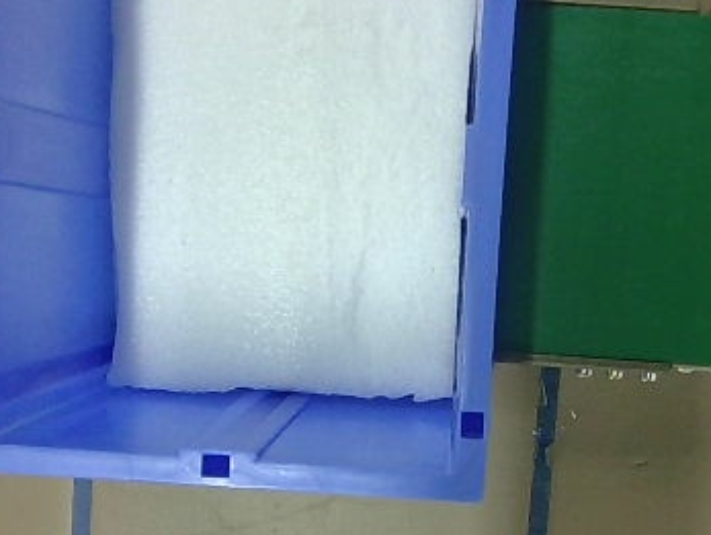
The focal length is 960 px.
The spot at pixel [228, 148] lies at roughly forty-seven centimetres from the camera.
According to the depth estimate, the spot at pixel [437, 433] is forty-two centimetres from the camera.
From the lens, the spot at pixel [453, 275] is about forty-six centimetres away.
